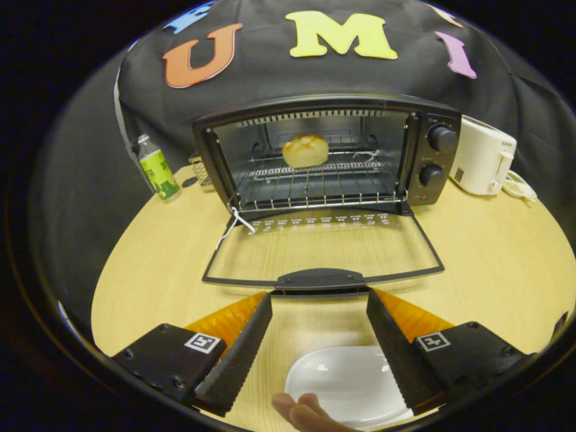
Please report the distance between the lens and the spot at (402, 340). -> Around 64 mm.
For the spot at (291, 333) and the spot at (218, 125), which is farther from the camera? -> The spot at (218, 125).
Give me the depth of the spot at (411, 307). -> Around 93 mm.
Give me the depth of the spot at (366, 236). -> Around 248 mm.
Quick one: depth of the spot at (239, 180)? -> Around 296 mm.
Tell me if the spot at (163, 231) is beyond 210 mm from the camera. -> Yes.
What distance separates the spot at (239, 180) from the spot at (411, 307)? -> Around 285 mm.
